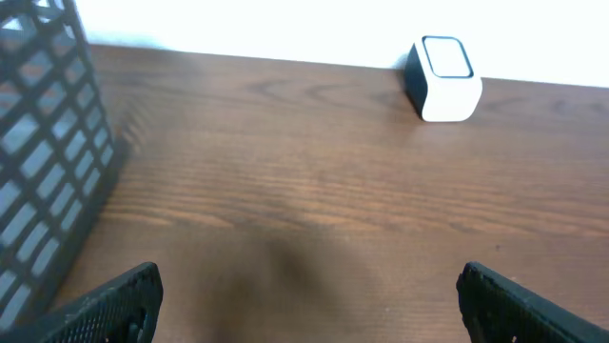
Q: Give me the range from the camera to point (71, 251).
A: 26.7 cm.
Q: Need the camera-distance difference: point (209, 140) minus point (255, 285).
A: 11.7 cm.
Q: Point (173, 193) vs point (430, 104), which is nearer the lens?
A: Point (173, 193).
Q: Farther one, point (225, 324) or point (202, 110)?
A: Point (202, 110).
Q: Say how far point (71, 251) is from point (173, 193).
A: 10.4 cm.
